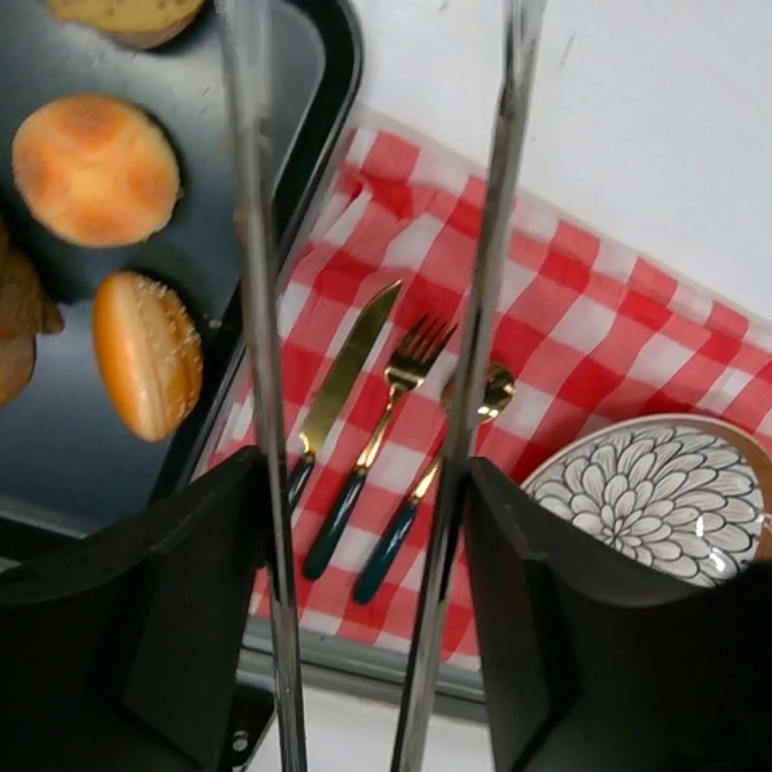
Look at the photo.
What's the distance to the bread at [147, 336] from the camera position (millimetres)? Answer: 287 mm
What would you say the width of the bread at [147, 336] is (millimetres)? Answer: 48 mm
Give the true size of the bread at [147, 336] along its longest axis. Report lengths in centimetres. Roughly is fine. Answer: 8 cm
